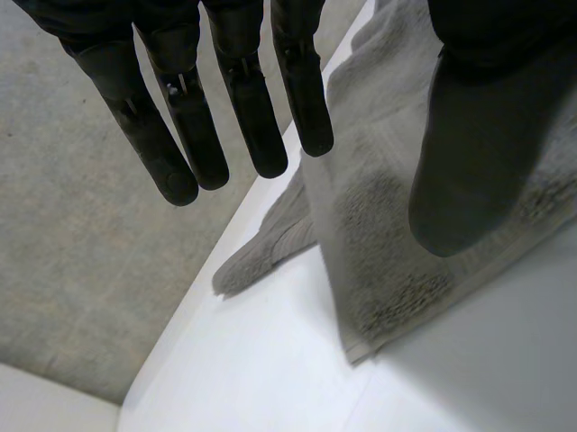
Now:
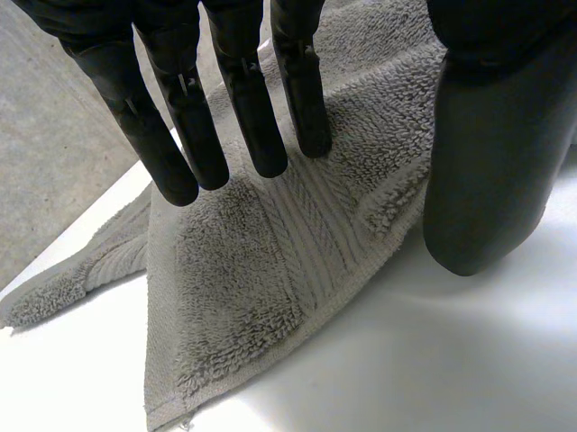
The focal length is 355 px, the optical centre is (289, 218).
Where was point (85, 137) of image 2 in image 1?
[231, 138]
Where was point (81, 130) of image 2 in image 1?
[227, 134]
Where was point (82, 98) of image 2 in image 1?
[223, 107]
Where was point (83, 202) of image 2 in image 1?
[240, 192]
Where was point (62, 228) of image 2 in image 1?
[229, 216]
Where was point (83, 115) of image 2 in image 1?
[226, 121]
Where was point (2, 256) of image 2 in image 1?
[195, 245]
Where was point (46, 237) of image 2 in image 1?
[220, 225]
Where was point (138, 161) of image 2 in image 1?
hidden
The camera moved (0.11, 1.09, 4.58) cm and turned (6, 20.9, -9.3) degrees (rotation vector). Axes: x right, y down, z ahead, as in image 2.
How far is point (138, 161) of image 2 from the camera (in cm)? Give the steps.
Match in image 1: hidden, so can't triangulate
Depth: about 61.6 cm
